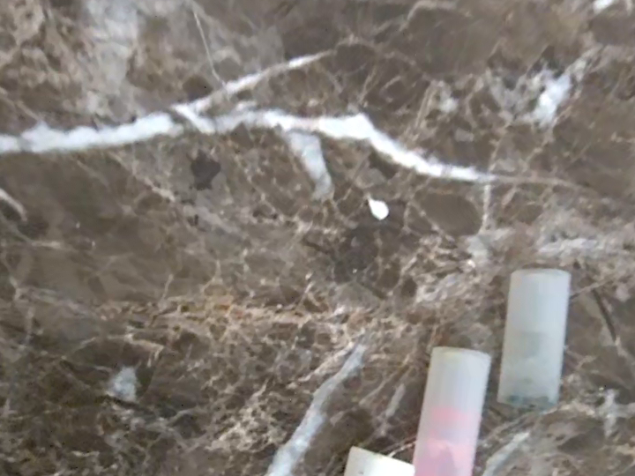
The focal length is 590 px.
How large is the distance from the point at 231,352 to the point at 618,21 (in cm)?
16.2

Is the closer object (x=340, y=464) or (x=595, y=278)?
(x=340, y=464)

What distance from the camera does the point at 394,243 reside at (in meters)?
0.17

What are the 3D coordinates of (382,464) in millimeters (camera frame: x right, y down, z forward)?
(16, 53, 145)

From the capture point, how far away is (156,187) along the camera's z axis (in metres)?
0.15

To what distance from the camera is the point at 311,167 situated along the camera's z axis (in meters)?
0.17

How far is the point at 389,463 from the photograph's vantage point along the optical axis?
5.70 inches

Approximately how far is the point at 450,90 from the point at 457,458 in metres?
0.10

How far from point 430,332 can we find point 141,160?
0.09 m

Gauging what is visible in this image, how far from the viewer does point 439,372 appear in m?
0.16

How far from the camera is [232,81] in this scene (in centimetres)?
16.6

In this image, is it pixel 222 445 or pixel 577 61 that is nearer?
pixel 222 445

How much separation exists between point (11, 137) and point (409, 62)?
0.367ft

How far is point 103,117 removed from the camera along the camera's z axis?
0.15 metres

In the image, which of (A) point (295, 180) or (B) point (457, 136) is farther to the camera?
(B) point (457, 136)

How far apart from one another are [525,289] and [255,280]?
7.7cm

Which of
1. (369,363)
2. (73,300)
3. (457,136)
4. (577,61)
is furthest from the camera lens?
(577,61)

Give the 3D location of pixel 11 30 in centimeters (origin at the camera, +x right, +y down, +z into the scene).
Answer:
(-7.6, -4.7, 14.9)

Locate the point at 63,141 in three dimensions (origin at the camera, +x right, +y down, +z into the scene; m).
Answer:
(-0.064, -0.022, 0.147)

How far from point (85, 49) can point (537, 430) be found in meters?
0.16

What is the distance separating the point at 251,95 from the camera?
16.7 cm

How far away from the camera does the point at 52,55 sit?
0.494ft

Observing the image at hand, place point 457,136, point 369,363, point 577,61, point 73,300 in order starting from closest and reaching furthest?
point 73,300 < point 369,363 < point 457,136 < point 577,61
